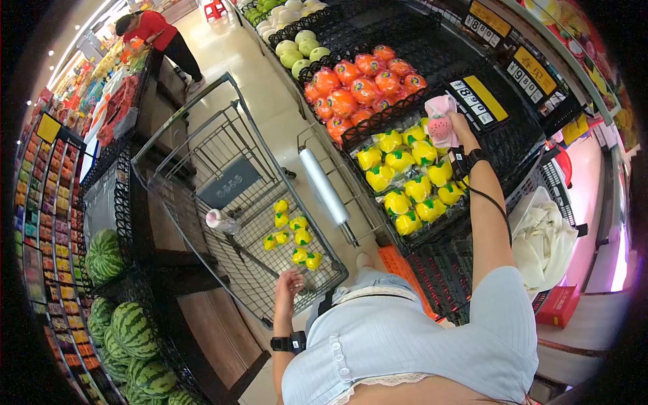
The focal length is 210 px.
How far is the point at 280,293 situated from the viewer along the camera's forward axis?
460 millimetres

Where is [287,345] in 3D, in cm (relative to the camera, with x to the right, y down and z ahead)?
(-9.7, 33.1, 39.1)

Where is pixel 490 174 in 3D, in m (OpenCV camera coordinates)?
(0.314, -0.056, 0.312)

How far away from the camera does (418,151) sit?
52.8cm

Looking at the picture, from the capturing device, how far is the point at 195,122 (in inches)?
80.89

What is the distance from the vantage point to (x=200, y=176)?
27.98 inches

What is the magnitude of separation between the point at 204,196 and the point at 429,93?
0.922 metres

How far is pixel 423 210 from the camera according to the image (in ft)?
1.672

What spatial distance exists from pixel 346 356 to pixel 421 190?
43.5cm

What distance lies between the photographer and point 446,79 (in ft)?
1.681

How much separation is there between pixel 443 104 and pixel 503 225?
1.134 ft

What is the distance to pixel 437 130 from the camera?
44.4cm

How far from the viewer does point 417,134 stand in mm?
537

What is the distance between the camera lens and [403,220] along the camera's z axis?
507 mm

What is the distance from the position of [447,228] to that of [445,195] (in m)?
0.091

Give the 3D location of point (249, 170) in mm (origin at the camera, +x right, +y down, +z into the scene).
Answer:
(-349, -138, 842)

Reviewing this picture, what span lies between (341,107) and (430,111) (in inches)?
9.56
